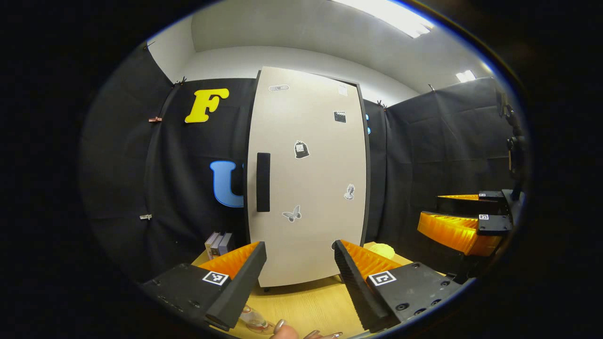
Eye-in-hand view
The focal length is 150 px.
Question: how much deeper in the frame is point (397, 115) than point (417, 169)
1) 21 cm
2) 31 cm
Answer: 1

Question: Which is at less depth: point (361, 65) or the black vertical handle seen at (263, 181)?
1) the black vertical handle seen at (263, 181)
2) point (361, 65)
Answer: 1

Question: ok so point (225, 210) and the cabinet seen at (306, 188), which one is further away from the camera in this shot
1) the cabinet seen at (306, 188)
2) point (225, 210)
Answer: 2

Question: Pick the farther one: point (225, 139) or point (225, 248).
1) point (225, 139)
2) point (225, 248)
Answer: 1

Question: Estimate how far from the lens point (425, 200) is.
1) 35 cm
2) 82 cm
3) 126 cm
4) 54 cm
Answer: 2

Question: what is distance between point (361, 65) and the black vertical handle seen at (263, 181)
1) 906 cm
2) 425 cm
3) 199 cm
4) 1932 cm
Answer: 3

